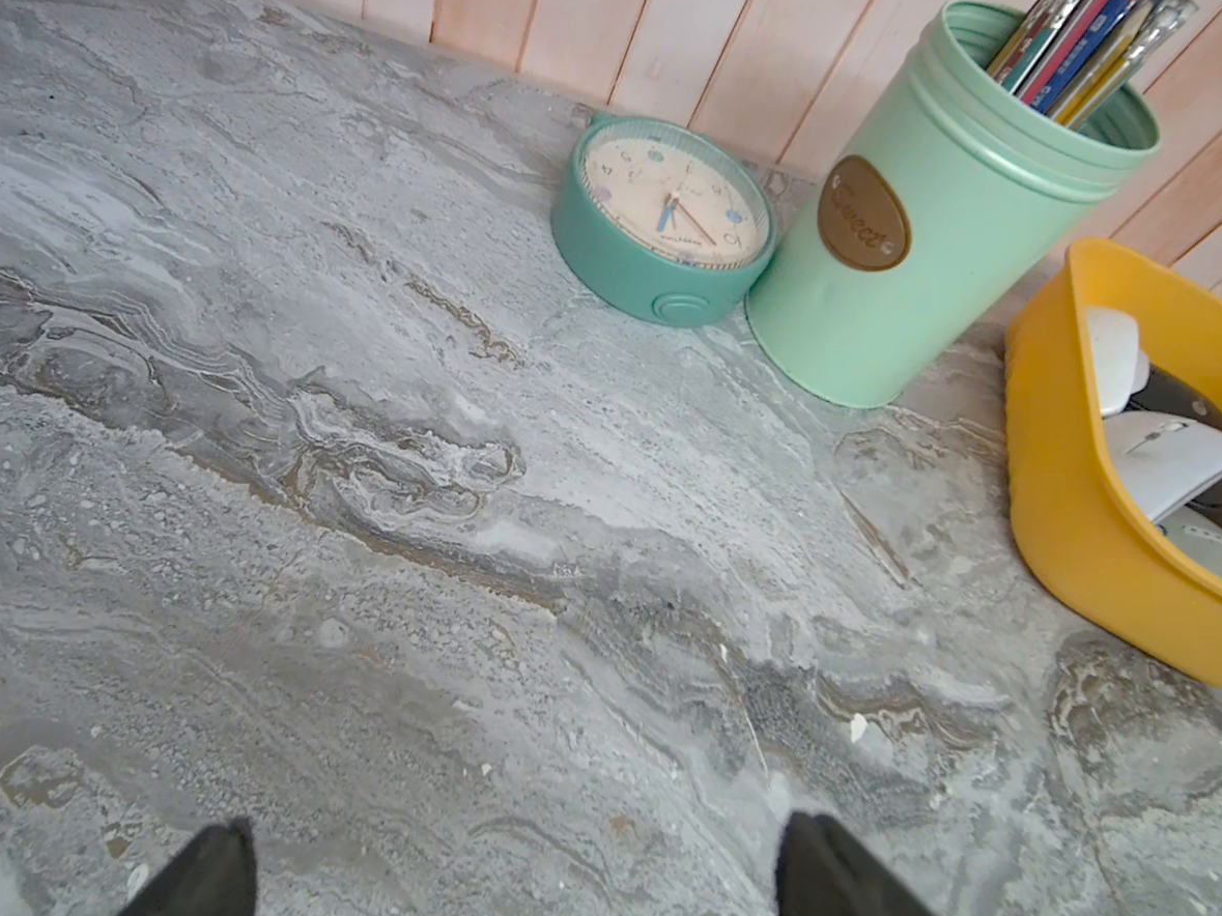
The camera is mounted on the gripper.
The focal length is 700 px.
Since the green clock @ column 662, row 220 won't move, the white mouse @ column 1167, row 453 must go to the left in the image to meet it.
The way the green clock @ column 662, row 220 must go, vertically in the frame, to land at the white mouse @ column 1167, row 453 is down.
